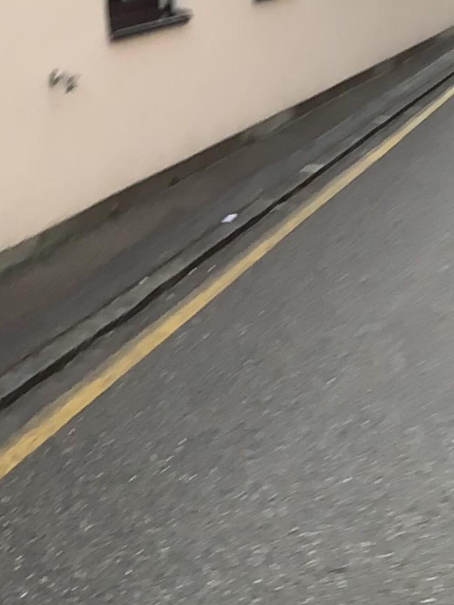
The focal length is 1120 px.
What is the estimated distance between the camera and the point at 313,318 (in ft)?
15.8

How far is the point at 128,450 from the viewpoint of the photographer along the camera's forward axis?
3.71 meters

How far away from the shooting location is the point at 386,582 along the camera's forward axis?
2.86 meters

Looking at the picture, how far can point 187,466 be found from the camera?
11.8ft

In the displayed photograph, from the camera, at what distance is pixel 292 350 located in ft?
14.7

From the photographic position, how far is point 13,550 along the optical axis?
3.13m

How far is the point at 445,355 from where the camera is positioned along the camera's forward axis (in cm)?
433
